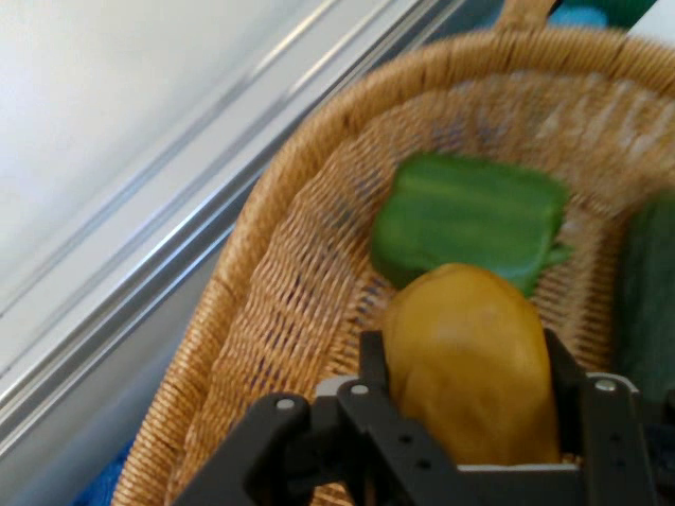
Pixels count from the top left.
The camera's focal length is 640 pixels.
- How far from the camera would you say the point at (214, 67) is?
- 438 millimetres.
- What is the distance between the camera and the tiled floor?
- Can't see any tiled floor.
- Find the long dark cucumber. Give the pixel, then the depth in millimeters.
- (647, 295), 277 millimetres
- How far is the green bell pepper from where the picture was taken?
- 273 millimetres.
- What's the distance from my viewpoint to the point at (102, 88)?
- 420 millimetres.
